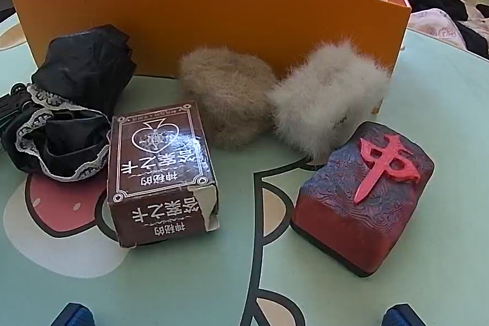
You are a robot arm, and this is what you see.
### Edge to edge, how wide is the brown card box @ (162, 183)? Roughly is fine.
Probably around 39 mm.

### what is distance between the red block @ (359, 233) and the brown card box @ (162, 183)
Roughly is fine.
Close to 69 mm.

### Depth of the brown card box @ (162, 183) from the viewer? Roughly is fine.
118 mm, roughly.

